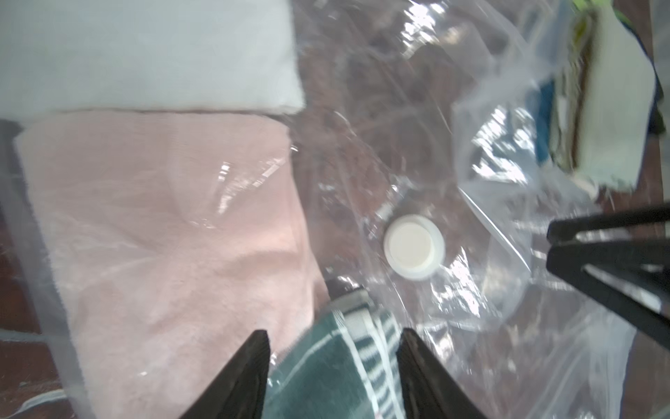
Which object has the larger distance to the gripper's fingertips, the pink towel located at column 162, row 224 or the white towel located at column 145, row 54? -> the white towel
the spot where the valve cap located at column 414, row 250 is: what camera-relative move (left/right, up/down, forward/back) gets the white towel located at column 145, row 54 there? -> 22.3 cm right / 14.8 cm down / 7.5 cm forward
